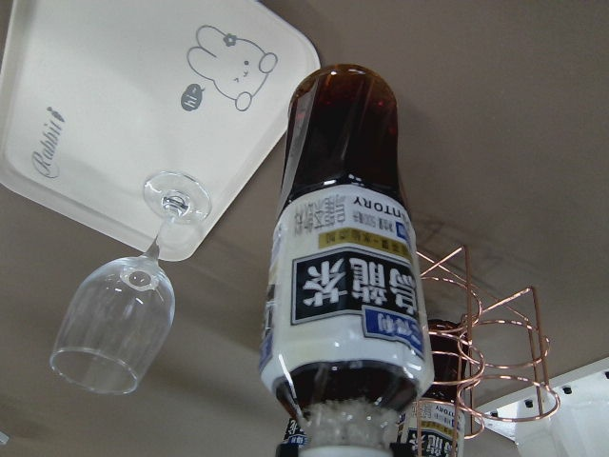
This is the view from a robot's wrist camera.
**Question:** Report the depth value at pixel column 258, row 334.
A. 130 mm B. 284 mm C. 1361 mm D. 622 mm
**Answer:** D. 622 mm

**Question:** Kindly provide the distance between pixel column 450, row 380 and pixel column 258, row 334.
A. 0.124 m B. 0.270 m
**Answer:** B. 0.270 m

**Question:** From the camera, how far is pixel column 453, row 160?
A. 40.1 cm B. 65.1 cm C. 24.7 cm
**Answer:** A. 40.1 cm

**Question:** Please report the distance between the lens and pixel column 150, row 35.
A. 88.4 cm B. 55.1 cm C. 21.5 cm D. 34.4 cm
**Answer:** D. 34.4 cm

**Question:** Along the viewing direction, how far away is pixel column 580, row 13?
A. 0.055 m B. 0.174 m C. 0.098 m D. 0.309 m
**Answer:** D. 0.309 m

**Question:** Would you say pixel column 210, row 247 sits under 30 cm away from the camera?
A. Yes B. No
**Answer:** B. No

